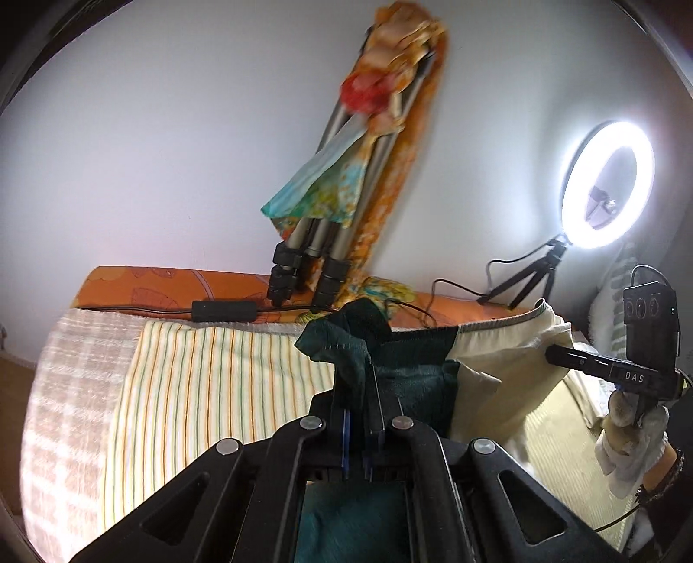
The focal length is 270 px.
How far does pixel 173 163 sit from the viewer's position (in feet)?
0.645

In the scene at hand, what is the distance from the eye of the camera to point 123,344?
0.175 metres

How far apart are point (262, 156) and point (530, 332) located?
1.001 ft

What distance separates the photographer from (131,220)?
218 mm

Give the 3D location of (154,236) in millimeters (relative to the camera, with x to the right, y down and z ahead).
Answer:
(-223, -73, 241)

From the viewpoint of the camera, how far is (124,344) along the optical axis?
17.5 centimetres

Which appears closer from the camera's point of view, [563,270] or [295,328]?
[295,328]

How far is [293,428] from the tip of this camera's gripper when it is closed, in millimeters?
60

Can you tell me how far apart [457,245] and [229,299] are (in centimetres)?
31.4

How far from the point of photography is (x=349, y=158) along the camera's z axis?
0.188m

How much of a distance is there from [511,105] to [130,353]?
0.490 m

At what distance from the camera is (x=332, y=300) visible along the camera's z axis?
29.6 cm

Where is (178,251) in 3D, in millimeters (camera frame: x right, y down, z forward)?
(-200, -57, 265)

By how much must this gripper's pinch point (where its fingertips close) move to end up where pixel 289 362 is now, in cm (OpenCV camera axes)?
(-5.2, 2.3, 10.2)

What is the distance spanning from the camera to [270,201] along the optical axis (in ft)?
0.640

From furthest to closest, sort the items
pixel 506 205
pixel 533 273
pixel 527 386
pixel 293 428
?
pixel 533 273, pixel 506 205, pixel 527 386, pixel 293 428

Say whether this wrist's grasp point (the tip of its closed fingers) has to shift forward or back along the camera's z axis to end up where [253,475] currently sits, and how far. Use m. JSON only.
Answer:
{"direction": "back", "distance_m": 0.070}

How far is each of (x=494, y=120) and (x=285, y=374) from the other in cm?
36.6

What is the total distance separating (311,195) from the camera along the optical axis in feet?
0.665

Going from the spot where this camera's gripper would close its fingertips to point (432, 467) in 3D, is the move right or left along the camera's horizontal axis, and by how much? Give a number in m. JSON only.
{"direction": "right", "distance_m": 0.022}

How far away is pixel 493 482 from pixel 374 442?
0.037m

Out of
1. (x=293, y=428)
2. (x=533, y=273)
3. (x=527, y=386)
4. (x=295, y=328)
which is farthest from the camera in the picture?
(x=533, y=273)

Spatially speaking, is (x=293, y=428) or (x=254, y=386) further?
(x=254, y=386)

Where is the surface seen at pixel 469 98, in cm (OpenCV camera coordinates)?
(13.7, -22.6, 21.0)

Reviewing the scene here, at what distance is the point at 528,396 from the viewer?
199 mm

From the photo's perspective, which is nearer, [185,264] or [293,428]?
[293,428]

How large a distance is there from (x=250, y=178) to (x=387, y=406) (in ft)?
0.802
